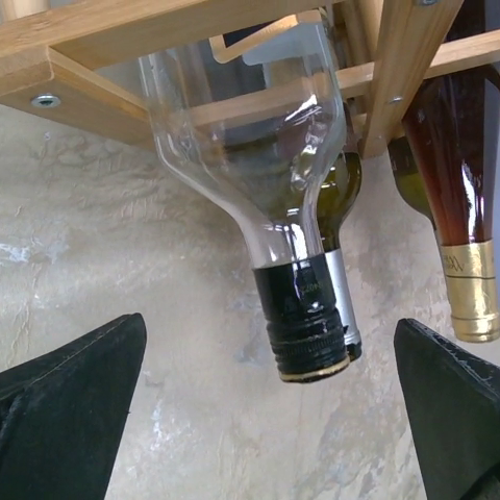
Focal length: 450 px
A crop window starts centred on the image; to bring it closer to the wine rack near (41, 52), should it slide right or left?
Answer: Left.
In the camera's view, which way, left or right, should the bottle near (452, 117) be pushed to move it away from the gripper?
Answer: Right.
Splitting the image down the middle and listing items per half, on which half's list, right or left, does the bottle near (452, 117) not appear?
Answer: Left.
